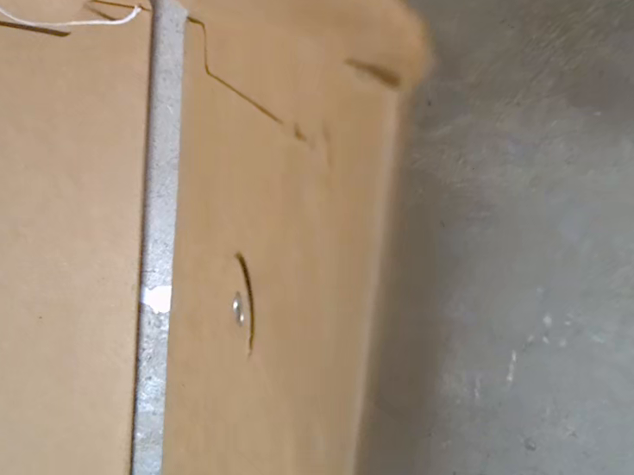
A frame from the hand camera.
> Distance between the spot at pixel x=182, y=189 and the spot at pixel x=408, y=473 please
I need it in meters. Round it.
About 0.13 m apart.
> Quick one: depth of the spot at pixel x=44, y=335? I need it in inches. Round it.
About 10 in from the camera.
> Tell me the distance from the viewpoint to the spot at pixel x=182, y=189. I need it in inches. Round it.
The spot at pixel x=182, y=189 sits about 8 in away.
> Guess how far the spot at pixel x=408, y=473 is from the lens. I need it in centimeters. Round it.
Approximately 22 cm.
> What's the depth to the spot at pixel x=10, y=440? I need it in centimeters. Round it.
Roughly 27 cm from the viewpoint.
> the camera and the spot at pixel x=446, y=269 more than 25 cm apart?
no
